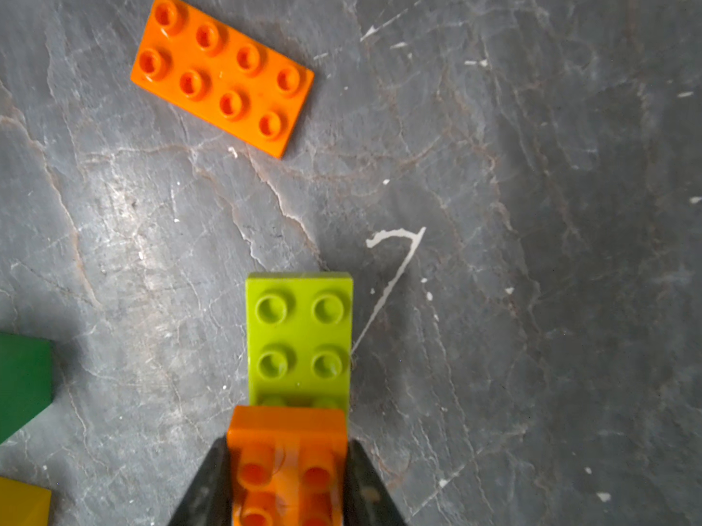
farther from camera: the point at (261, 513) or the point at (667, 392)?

point at (667, 392)

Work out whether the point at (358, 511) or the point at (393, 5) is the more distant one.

point at (393, 5)

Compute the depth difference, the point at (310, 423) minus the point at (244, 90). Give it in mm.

-34

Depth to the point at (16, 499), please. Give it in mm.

126

